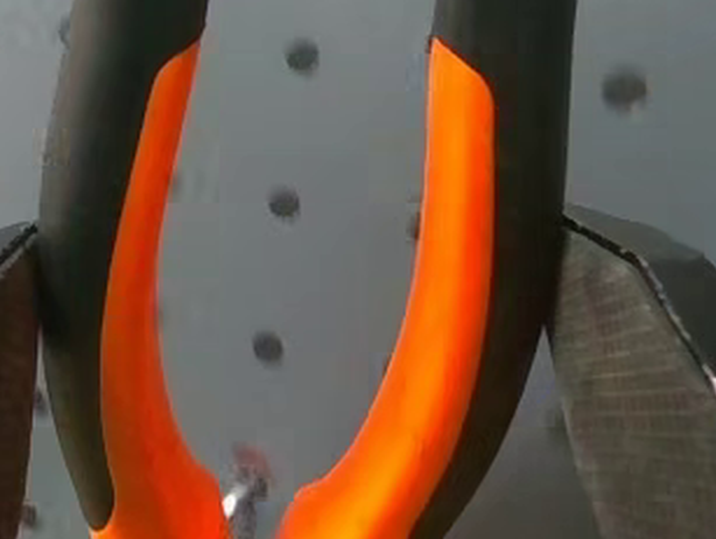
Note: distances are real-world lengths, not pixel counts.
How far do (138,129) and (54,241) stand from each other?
0.045 ft

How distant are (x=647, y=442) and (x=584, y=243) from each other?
18 millimetres

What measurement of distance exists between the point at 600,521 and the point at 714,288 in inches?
0.93

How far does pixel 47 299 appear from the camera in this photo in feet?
0.28

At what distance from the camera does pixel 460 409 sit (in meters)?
0.09

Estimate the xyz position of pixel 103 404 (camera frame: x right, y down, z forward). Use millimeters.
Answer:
(-25, 13, 89)

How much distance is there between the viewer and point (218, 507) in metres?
0.11

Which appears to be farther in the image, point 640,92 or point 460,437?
point 640,92

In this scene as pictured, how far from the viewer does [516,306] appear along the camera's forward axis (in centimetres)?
9.0

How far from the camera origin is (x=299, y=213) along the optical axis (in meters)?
0.16

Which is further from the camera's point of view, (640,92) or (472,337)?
(640,92)

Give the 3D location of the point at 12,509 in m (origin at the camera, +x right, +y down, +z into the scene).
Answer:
(-0.030, 0.021, 0.078)

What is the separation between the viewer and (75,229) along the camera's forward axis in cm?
8.3

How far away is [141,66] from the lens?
8.0 centimetres

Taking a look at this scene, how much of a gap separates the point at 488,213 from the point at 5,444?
1.87 inches

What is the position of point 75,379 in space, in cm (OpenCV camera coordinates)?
(-2.8, 1.1, 8.8)

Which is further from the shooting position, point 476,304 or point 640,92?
point 640,92

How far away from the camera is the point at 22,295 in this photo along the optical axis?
8.3 centimetres

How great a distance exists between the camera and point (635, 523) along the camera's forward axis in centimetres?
8.3

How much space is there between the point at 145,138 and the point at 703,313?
0.05 m

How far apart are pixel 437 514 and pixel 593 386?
0.02 meters
